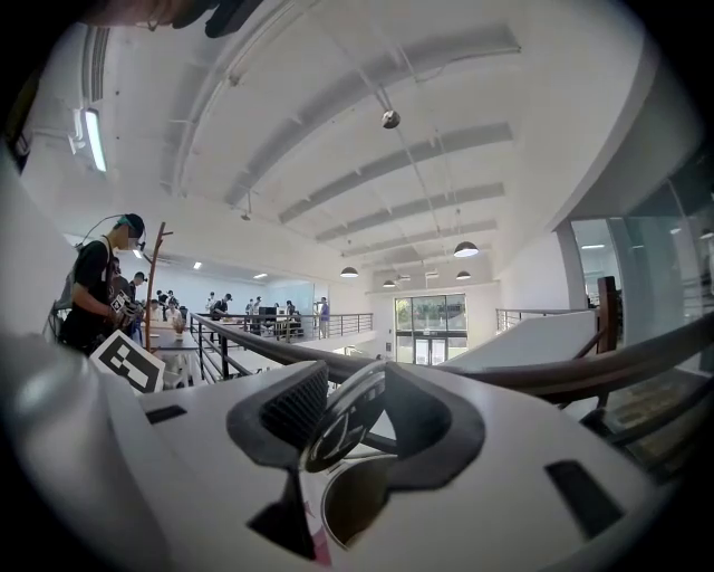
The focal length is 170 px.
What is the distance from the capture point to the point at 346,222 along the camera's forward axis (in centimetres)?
495.5

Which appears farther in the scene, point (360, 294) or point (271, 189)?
point (360, 294)

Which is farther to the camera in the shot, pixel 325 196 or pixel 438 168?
pixel 325 196

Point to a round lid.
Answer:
(340,419)

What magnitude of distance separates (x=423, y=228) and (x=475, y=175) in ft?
7.58

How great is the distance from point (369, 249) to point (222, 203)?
477.8cm

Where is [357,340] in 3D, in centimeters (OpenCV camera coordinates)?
(1.0, 207.7, 591.5)

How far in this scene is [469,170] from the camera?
2.58 metres

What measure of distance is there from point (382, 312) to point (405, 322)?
38.70 inches

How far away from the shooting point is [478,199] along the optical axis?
3084 millimetres

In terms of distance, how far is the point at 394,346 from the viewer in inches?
237.98

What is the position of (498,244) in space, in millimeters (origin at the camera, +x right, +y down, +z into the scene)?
(4346, -1198, 4233)

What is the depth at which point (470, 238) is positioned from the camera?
4.84m

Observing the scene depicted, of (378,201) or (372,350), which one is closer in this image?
(378,201)

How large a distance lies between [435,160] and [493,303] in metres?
5.11

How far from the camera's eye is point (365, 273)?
686.3 centimetres

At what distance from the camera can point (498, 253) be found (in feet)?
14.47

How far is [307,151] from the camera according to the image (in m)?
2.40
